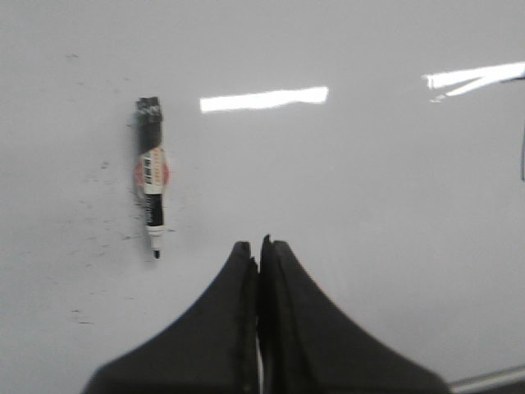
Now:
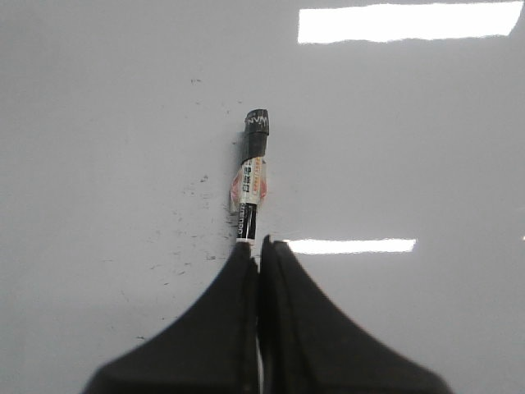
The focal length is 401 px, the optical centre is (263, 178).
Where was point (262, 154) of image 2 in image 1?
[160, 144]
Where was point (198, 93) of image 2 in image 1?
[79, 72]
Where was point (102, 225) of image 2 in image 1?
[10, 223]
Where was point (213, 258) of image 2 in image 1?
[128, 237]
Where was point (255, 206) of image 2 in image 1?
[160, 195]
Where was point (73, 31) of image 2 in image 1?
out of view
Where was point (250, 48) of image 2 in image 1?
[129, 13]
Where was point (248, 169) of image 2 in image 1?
[147, 161]
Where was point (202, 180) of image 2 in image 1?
[102, 166]
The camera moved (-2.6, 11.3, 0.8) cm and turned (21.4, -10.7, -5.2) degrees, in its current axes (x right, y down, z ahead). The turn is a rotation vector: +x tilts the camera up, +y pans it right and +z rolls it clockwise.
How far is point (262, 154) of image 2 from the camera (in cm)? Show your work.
Match in image 1: (160, 144)
Lens distortion: small
With the camera's turn undone = (160, 144) rotated by (-21.4, 10.7, 5.2) degrees = (232, 290)
Shift in y = 290 - 154 = 136 px
Pixels from centre = 290 - 178 = 112 px
Depth = (focal length * move down - pixels from centre * move ahead) / shift = (401 * 11.3 - 112 * 0.8) / 136 = (4531.3 - 89.6) / 136 = 4441.7 / 136 = 32.7 cm
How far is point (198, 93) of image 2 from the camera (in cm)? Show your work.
Match in image 1: (79, 72)
Lens distortion: small
With the camera's turn undone = (79, 72) rotated by (-21.4, 10.7, 5.2) degrees = (171, 215)
Shift in y = 215 - 93 = 122 px
Pixels from centre = 215 - 178 = 37 px
Depth = (focal length * move down - pixels from centre * move ahead) / shift = (401 * 11.3 - 37 * 0.8) / 122 = (4531.3 - 29.6) / 122 = 4501.7 / 122 = 36.9 cm
